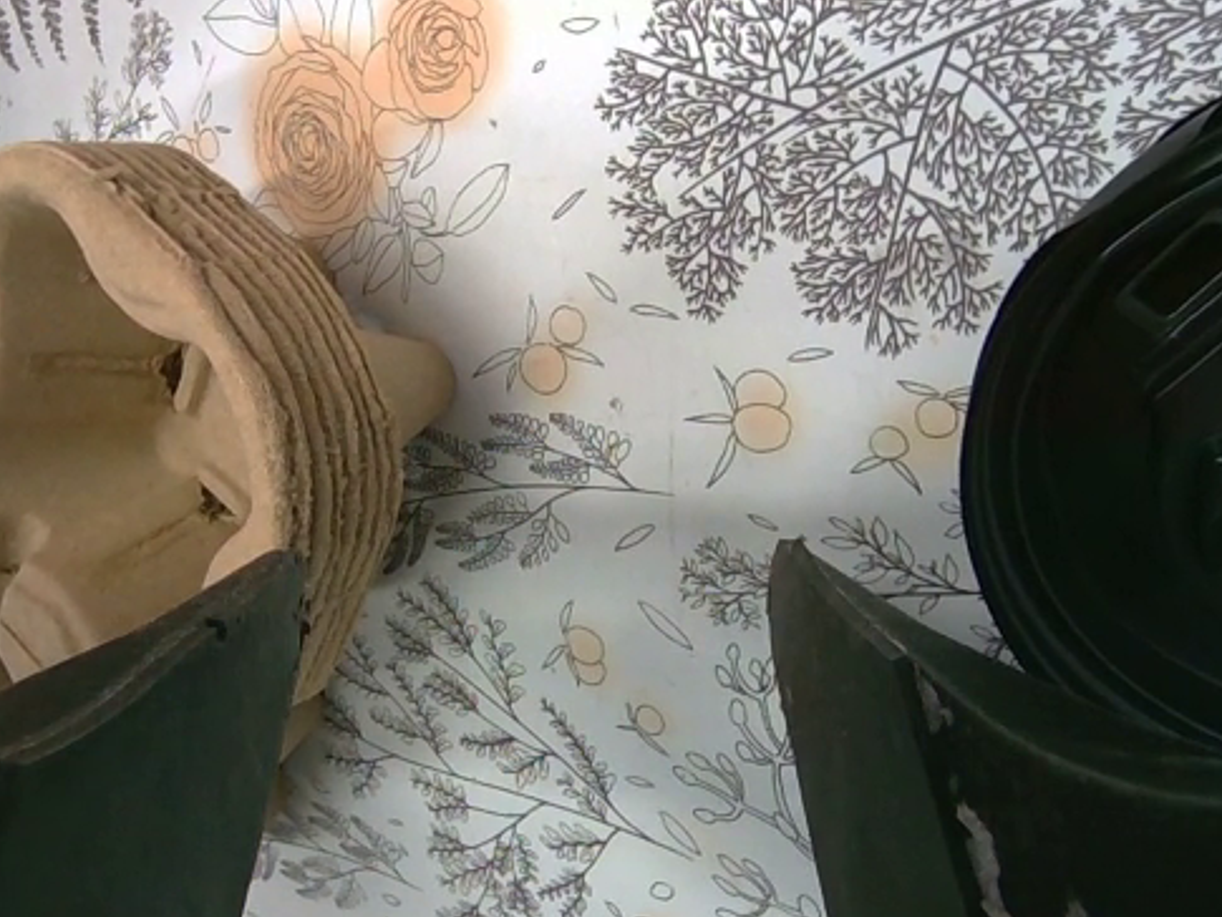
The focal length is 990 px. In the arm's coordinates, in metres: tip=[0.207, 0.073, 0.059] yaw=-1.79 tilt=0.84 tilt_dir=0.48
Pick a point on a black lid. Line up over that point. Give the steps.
Black lid: at (1157, 432)
Where the gripper would land: (689, 489)
Error right in the picture: about 0.076 m
Error up in the picture: about 0.028 m
Picture right, in the arm's axes = (cos(yaw), sin(yaw)) = (cos(-1.79), sin(-1.79)) = (-0.217, -0.976)
Picture up, in the arm's axes = (-sin(yaw), cos(yaw)) = (0.976, -0.217)
Move = error right * picture right + error up * picture up = 0.076 * (-0.217, -0.976) + 0.028 * (0.976, -0.217) = (0.011, -0.080) m
Goal = tip + move = (0.207, 0.073) + (0.011, -0.080) = (0.218, -0.007) m
Length of the move = sqrt(0.011^2 + (-0.080)^2) = 0.081 m
Already lined up (within 0.02 m)? 0.081 >= 0.02, so no
